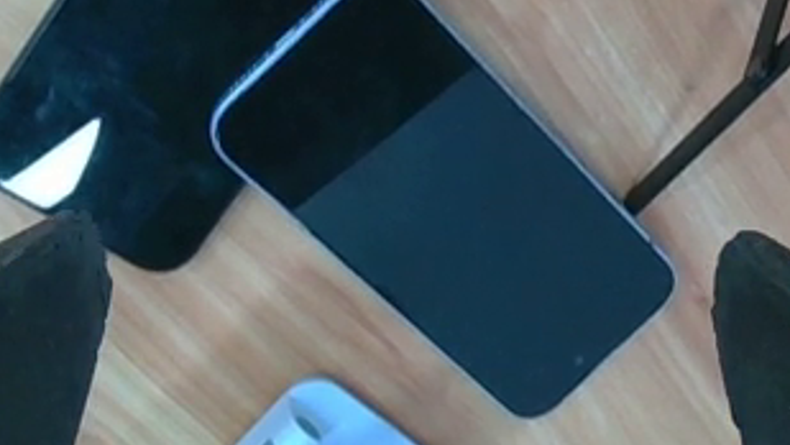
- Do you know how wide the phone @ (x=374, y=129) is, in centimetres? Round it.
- approx. 7 centimetres
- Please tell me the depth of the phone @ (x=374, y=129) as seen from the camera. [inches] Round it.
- approx. 12 inches
